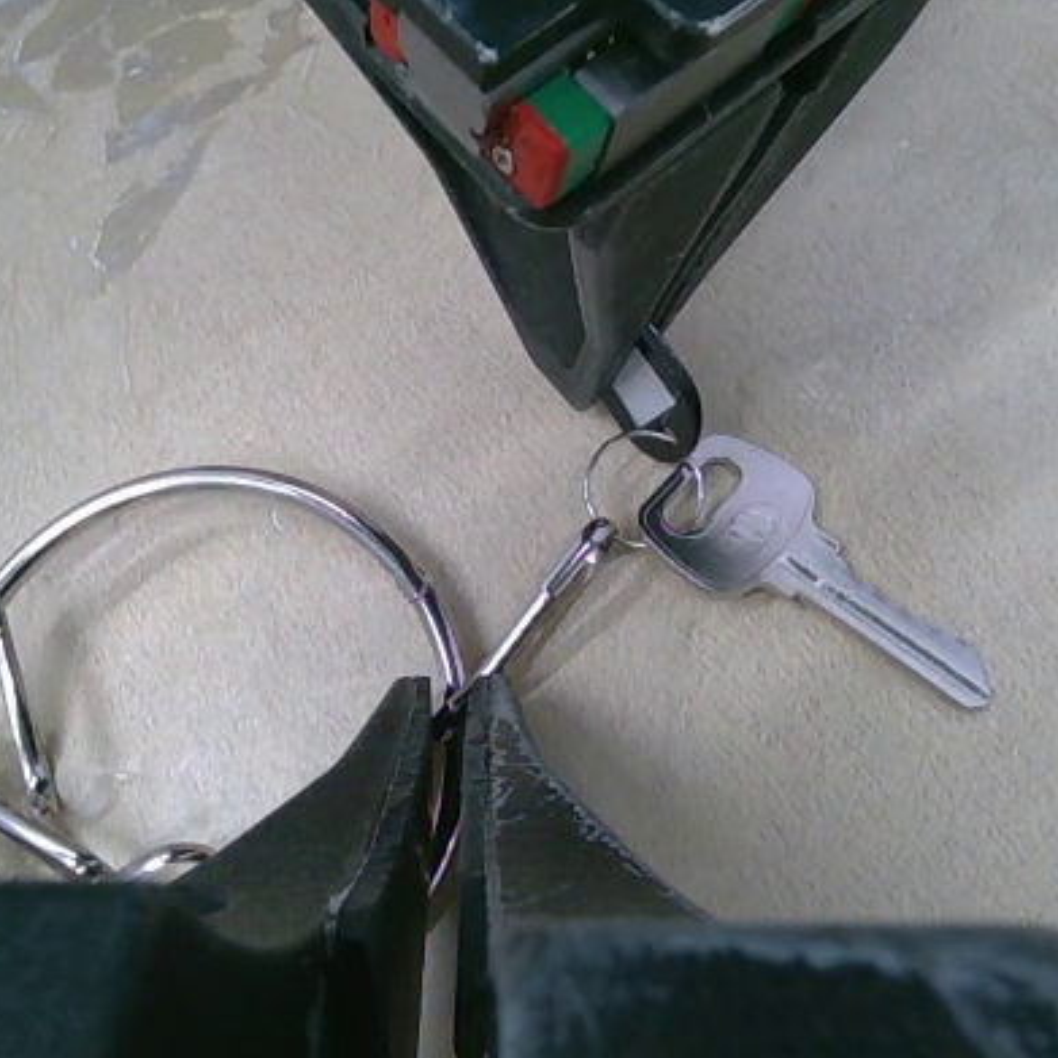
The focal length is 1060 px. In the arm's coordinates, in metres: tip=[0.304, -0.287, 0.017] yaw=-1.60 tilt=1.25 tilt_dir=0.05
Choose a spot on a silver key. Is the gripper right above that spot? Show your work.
Silver key: pixel (761, 542)
Where the gripper would land: (469, 714)
Error right in the image ≈ 0.044 m
Error up in the image ≈ 0.022 m
Image right, in the arm's axes = (cos(yaw), sin(yaw)) = (cos(-1.60), sin(-1.60)) = (-0.029, -1.000)
Image up, in the arm's axes = (-sin(yaw), cos(yaw)) = (1.000, -0.029)
Move = error right · image right + error up · image up = 0.044 · (-0.029, -1.000) + 0.022 · (1.000, -0.029) = (0.021, -0.045) m
Goal = tip + move = (0.304, -0.287) + (0.021, -0.045) = (0.325, -0.332) m
Length of the move = √(0.021² + (-0.045)²) = 0.050 m
Lined up (within 0.02 m)? 0.050 ≥ 0.02, so no
